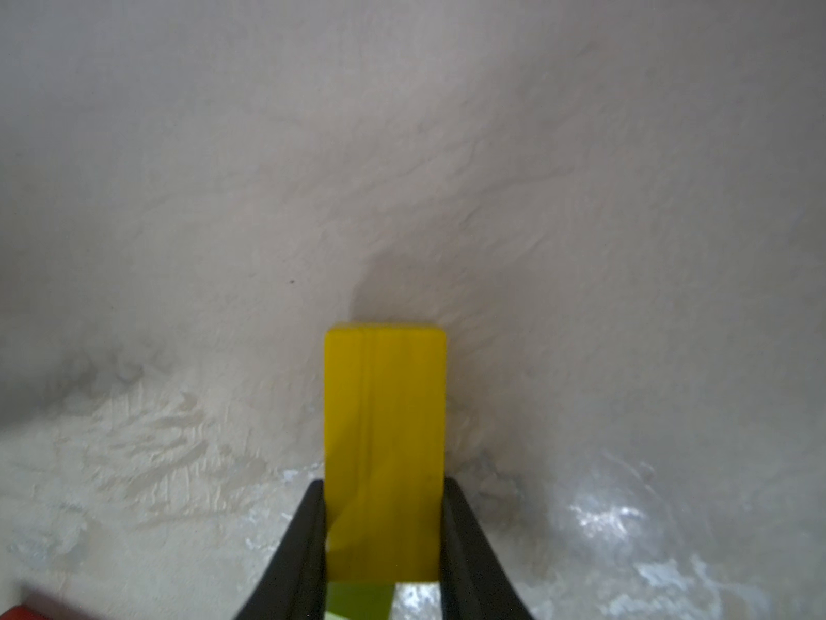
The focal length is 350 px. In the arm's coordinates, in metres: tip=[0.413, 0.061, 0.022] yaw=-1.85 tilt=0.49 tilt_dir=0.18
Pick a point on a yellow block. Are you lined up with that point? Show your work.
Yellow block: pixel (385, 408)
Going straight down, the gripper lands at: (389, 506)
Offset right in the picture ≈ 0.000 m
Offset up in the picture ≈ 0.028 m
Picture right, in the arm's axes = (cos(yaw), sin(yaw)) = (cos(-1.85), sin(-1.85)) = (-0.276, -0.961)
Picture up, in the arm's axes = (-sin(yaw), cos(yaw)) = (0.961, -0.276)
Move = offset right × picture right + offset up × picture up = 0.000 × (-0.276, -0.961) + 0.028 × (0.961, -0.276) = (0.027, -0.008) m
Goal = tip + move = (0.413, 0.061) + (0.027, -0.008) = (0.440, 0.053) m
Distance to move = √(0.027² + (-0.008)²) = 0.028 m
Lined up (within 0.02 m)? 0.028 ≥ 0.02, so no
